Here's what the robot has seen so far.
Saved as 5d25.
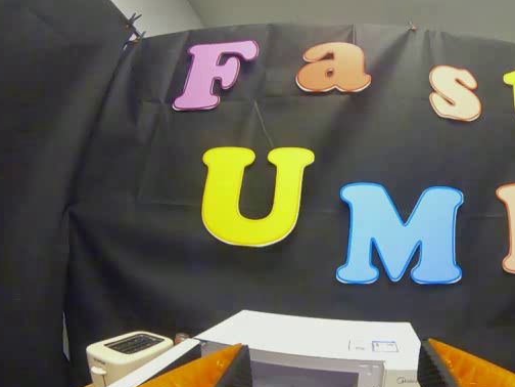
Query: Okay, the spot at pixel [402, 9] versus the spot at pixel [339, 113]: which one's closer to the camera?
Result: spot at pixel [339, 113]
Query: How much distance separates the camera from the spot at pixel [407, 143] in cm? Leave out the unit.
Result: 85.6
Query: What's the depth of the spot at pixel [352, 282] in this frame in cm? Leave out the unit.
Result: 79.9
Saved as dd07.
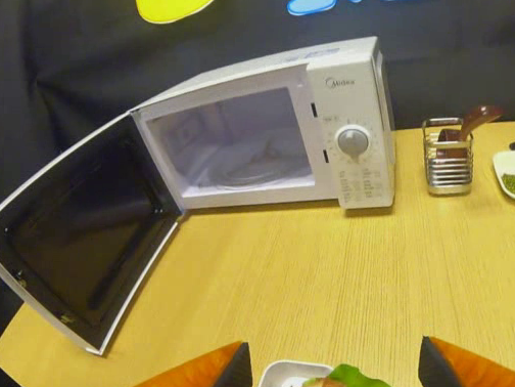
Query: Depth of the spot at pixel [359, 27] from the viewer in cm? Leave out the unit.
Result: 61.3
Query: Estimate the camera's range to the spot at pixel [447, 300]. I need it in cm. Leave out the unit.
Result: 28.3
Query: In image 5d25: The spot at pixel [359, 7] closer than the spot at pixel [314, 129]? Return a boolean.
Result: false
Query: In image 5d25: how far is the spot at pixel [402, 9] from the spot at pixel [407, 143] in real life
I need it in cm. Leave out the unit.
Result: 200.5
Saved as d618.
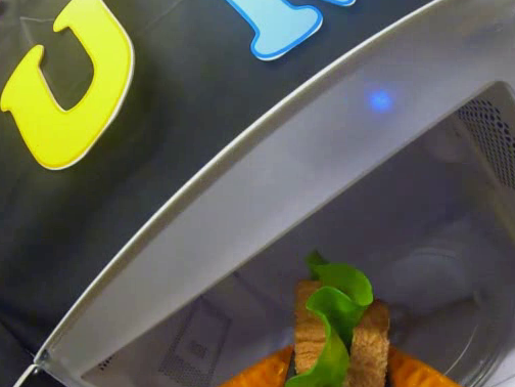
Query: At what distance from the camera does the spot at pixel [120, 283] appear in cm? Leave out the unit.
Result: 11.0
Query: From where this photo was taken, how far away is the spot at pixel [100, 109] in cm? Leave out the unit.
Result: 45.6
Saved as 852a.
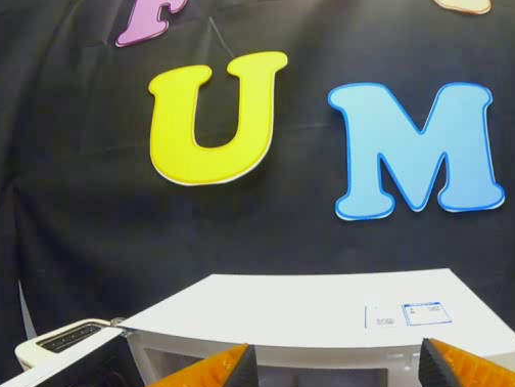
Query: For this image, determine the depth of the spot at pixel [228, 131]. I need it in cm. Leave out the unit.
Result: 67.2
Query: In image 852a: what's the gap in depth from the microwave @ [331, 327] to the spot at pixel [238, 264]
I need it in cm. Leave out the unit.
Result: 34.4
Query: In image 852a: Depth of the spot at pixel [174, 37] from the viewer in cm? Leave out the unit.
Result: 73.2
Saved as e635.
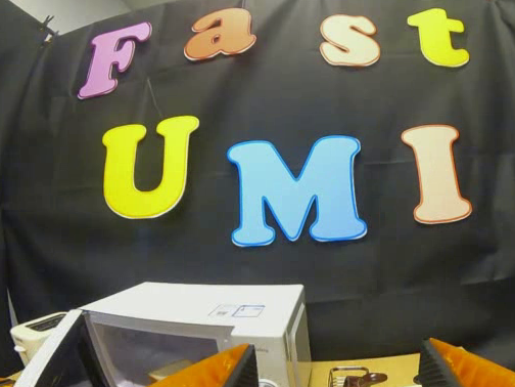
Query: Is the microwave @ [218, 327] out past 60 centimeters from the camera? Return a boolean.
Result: false
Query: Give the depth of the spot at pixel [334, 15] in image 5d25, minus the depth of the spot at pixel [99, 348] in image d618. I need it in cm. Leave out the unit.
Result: 217.4
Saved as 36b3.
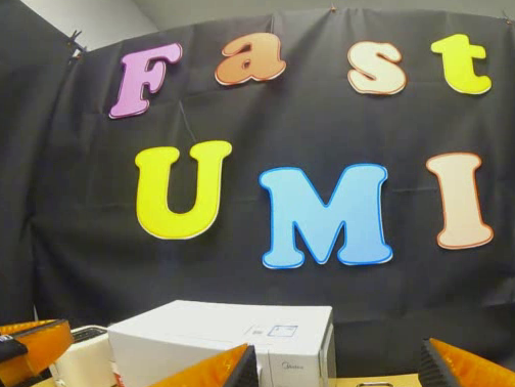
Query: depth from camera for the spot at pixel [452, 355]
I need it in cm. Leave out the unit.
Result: 10.9
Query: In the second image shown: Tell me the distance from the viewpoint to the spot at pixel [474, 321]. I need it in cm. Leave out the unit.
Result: 24.8
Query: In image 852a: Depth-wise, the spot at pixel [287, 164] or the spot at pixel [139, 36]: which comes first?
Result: spot at pixel [287, 164]
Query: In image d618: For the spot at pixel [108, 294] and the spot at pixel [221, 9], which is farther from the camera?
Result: spot at pixel [221, 9]
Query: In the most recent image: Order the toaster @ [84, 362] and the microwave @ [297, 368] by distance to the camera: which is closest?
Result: microwave
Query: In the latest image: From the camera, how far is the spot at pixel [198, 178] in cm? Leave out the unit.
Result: 95.6
